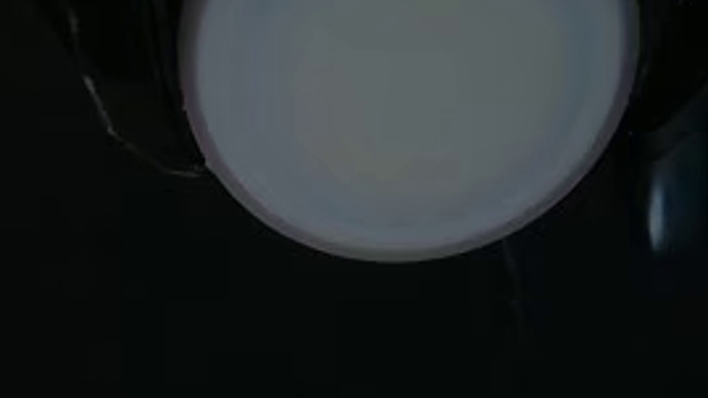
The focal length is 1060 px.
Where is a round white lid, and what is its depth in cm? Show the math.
Position in the image: (411, 54)
Edges: (185, 56), (632, 56)
Size in the image = 632 - 185 = 447 px
Actual size ≈ 3.4 cm
Distance = focal length × actual size / size in the image = 1060 × 3.4 / 447 = 8.1 cm
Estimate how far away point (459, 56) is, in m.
0.079
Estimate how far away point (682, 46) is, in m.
0.087
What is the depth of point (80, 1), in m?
0.075
